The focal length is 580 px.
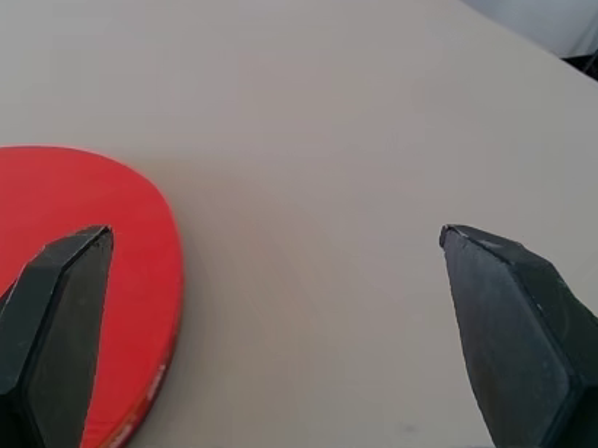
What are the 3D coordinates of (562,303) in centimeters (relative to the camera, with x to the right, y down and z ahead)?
(4.0, 1.2, 9.3)

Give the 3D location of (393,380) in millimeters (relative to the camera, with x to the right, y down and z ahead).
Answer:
(27, 46, 173)

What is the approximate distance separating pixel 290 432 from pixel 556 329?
0.09 m

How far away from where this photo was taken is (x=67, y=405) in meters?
0.09

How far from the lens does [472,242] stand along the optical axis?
11.3 cm

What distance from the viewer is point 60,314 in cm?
8.5

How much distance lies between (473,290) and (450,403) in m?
0.07

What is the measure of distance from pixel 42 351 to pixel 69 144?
0.642ft

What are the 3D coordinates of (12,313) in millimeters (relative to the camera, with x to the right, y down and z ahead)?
(-42, 13, 81)

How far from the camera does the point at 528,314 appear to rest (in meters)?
0.09

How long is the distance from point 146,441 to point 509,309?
0.10 metres

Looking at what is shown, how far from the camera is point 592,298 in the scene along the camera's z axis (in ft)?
0.68

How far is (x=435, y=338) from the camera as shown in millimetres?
187

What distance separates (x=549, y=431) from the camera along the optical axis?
85 millimetres

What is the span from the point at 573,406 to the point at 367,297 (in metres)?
0.12

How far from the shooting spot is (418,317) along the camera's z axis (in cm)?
19.3

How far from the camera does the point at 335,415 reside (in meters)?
0.16
